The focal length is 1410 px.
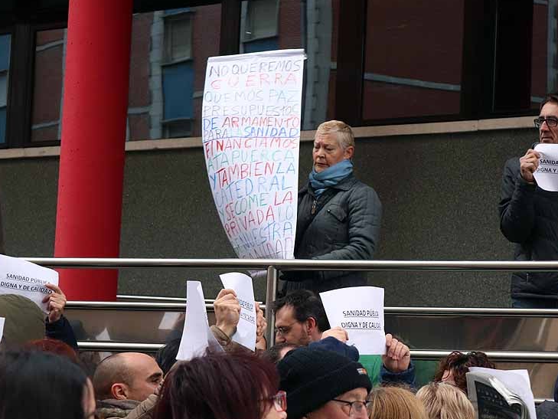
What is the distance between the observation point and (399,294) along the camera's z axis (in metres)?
11.4

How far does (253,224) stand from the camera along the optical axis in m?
8.38

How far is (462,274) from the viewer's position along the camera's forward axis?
36.8 feet

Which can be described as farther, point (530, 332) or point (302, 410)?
point (530, 332)

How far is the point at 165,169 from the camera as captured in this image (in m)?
12.8

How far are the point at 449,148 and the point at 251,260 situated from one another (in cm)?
415

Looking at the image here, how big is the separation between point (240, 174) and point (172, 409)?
495 centimetres

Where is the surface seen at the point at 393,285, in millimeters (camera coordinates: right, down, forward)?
(934, 616, 11477)

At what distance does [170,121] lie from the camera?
12781mm

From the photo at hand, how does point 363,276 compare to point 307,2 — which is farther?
point 307,2

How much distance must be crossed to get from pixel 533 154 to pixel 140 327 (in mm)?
2545

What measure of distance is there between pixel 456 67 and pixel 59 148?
13.5 ft

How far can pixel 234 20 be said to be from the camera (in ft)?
41.4

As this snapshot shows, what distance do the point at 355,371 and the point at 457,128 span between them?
693 centimetres

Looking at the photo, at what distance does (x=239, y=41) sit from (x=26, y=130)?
8.36 feet

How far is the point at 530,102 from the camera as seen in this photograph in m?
11.0

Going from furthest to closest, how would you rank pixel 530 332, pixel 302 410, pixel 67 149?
1. pixel 67 149
2. pixel 530 332
3. pixel 302 410

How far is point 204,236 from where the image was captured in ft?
41.2

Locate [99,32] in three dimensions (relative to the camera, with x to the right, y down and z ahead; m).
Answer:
(-1.33, -1.30, 10.40)

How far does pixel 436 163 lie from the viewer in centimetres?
1134

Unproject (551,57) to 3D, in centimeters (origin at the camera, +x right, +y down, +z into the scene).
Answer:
(210, -117, 1080)

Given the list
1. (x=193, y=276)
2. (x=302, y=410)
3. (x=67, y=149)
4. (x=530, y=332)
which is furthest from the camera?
(x=193, y=276)

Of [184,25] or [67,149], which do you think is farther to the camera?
[184,25]
